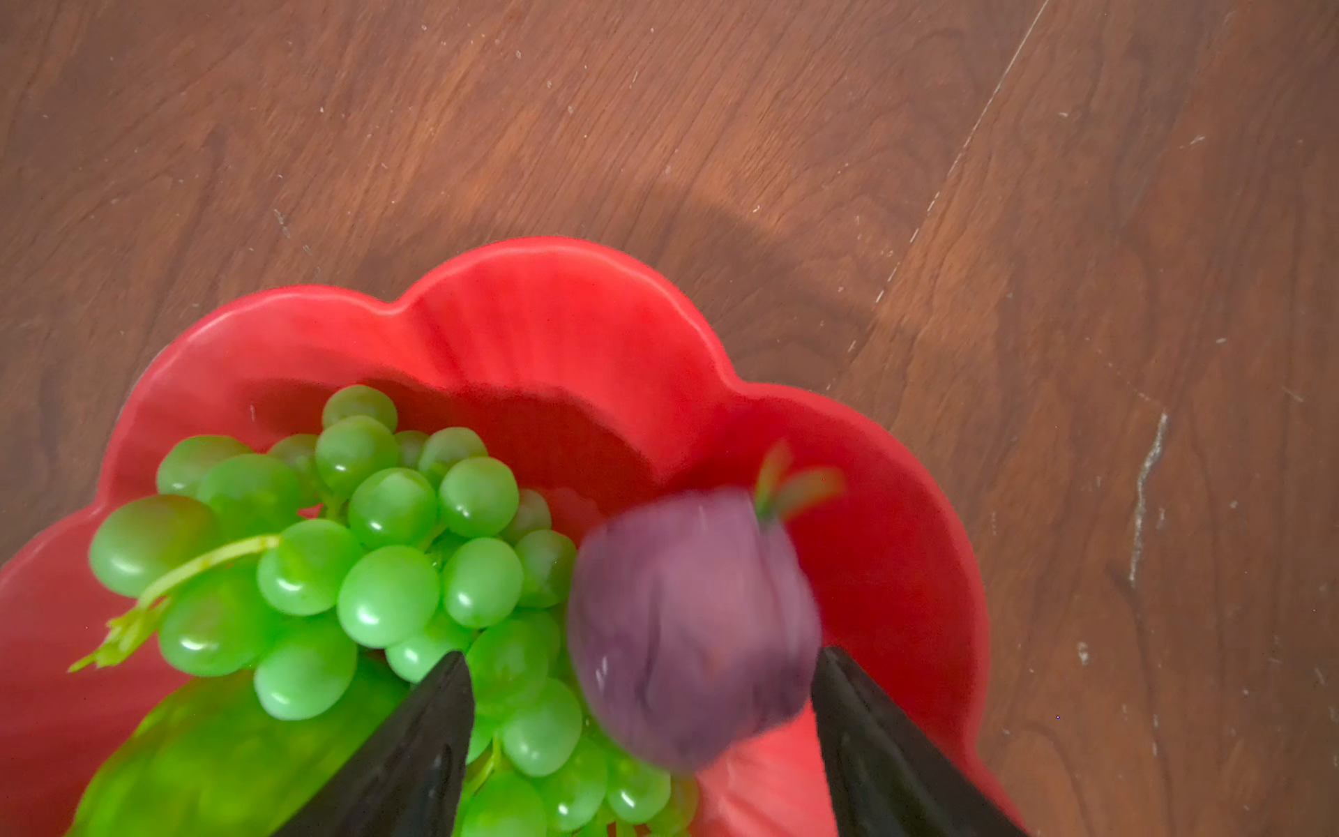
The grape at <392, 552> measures 0.7 inches across.
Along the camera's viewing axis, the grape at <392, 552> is 4.0 inches out.
